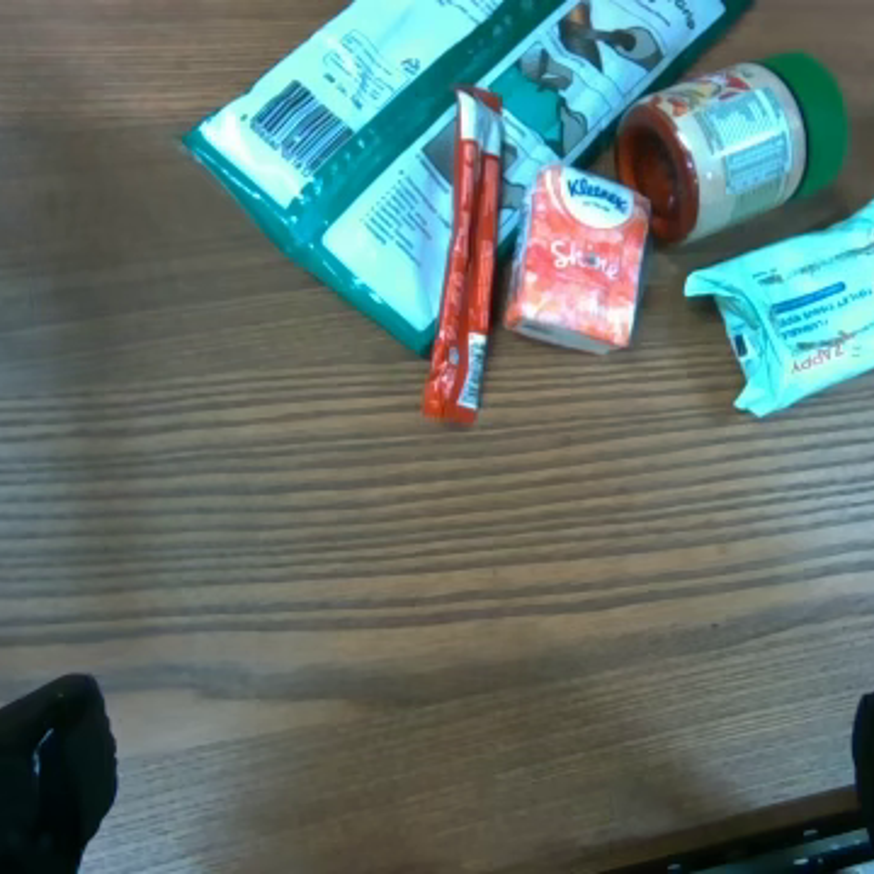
[request] Which direction along each gripper axis, and how far, to get the fingertips on the green lid @ <797, 69>?
a: 5 in to the left, 3 in up, 12 in forward b: 5 in to the right, 3 in up, 12 in forward c: 5 in to the right, 3 in down, 12 in forward d: 5 in to the left, 3 in down, 12 in forward
[reply] b
[request] How far is the green packet @ <328, 146> from my fingertips?
a: 6 in b: 25 in c: 12 in d: 53 in
[reply] c
